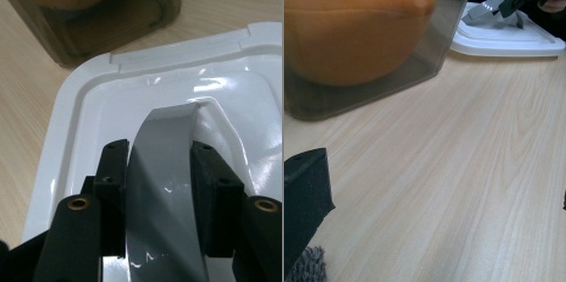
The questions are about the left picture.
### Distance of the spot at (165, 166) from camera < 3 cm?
No

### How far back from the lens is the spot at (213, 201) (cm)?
6.9 cm, roughly.

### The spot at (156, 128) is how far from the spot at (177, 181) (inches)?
About 0.9 in.

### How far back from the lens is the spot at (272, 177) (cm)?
11.1 cm, roughly.

